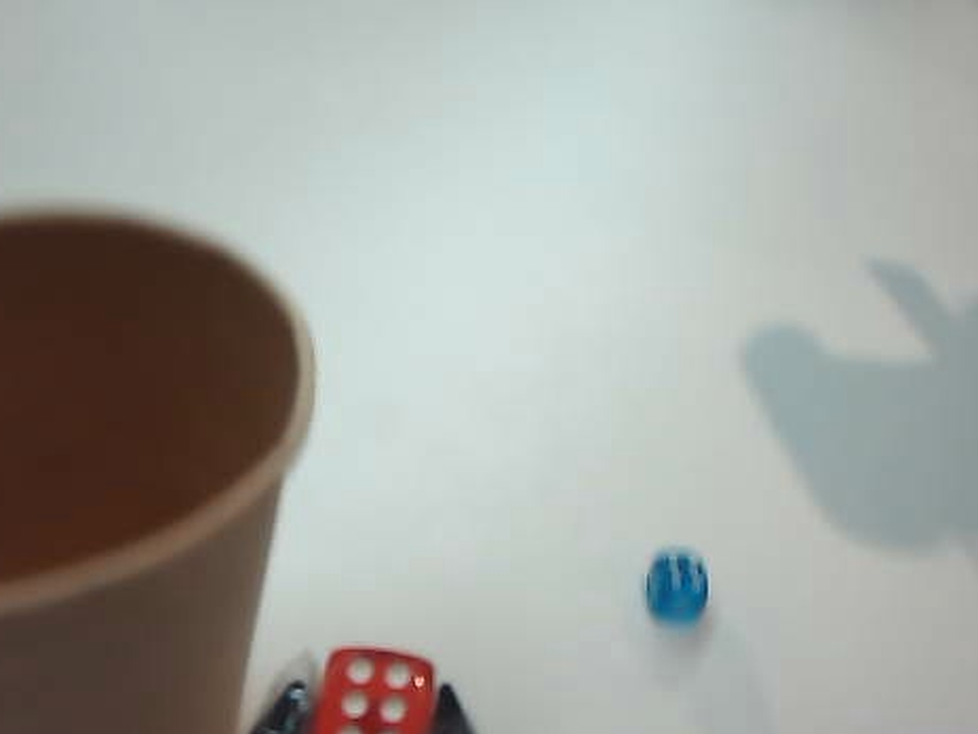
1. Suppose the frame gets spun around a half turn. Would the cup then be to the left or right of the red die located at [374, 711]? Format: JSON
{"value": "right"}
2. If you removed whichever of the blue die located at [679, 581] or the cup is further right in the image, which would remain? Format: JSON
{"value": "the cup"}
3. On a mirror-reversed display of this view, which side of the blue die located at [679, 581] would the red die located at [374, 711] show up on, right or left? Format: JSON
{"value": "right"}
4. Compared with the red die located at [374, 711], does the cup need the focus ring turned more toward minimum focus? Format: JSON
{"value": "no"}
